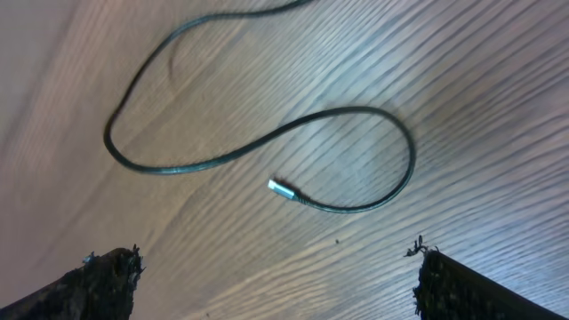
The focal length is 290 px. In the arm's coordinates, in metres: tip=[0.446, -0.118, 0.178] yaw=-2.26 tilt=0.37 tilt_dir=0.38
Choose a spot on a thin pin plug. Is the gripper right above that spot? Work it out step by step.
Thin pin plug: pixel (281, 190)
Going straight down, the gripper lands at: (347, 149)
Offset right in the picture: about -0.064 m
Offset up in the picture: about -0.047 m
Picture right, in the arm's axes = (cos(yaw), sin(yaw)) = (cos(-2.26), sin(-2.26)) = (-0.636, -0.772)
Picture up, in the arm's axes = (-sin(yaw), cos(yaw)) = (0.772, -0.636)
Move = offset right * picture right + offset up * picture up = -0.064 * (-0.636, -0.772) + (-0.047) * (0.772, -0.636) = (0.004, 0.079) m
Goal = tip + move = (0.446, -0.118) + (0.004, 0.079) = (0.450, -0.039) m
Distance to move = sqrt(0.004^2 + 0.079^2) = 0.079 m
Lined up (within 0.02 m)? 0.079 >= 0.02, so no
